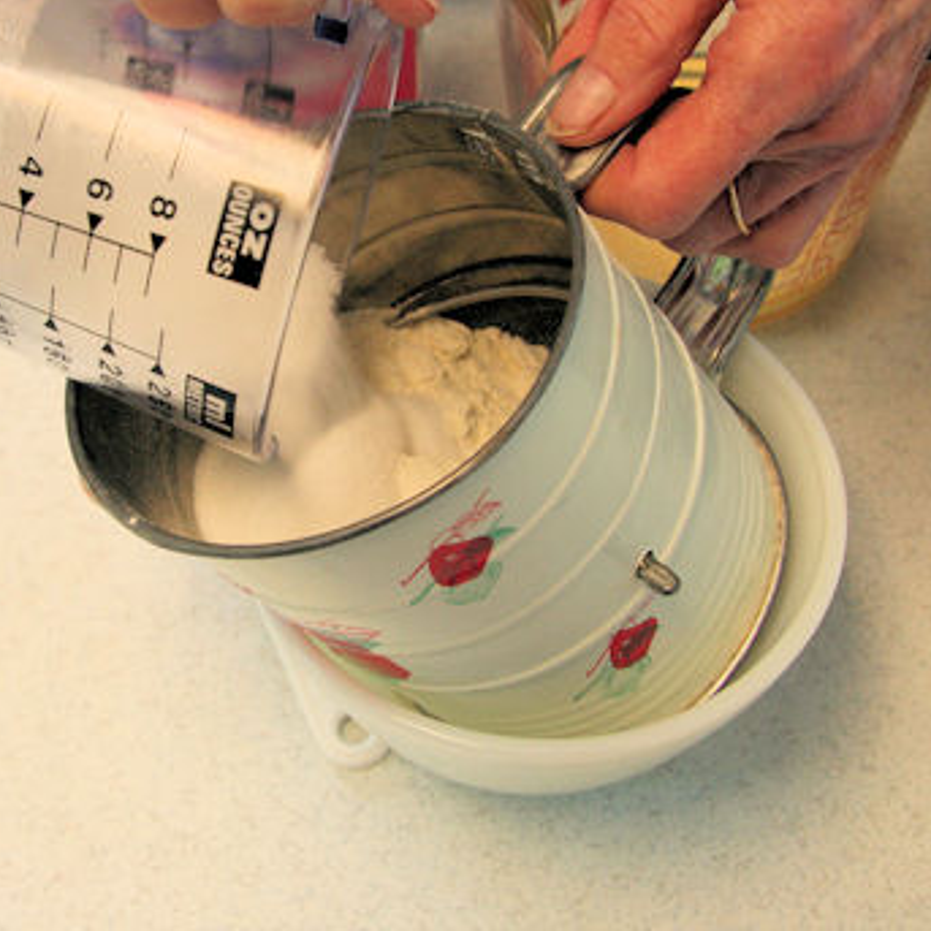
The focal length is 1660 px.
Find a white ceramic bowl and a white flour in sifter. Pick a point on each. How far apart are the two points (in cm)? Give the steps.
White ceramic bowl: pixel (650, 742), depth ≈ 41.7 cm
White flour in sifter: pixel (362, 419), depth ≈ 42.6 cm
Gap across the image ≈ 10.8 cm
Depth gap = 42.6 - 41.7 = 0.9 cm
Total distance = sqrt(gap across the image^2 + depth gap^2) = sqrt(10.8^2 + 0.9^2) = 10.8 cm
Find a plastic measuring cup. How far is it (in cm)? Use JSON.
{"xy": [112, 177], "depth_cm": 35.9}
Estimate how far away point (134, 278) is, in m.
0.360
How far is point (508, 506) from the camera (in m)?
0.366
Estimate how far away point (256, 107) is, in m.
0.360
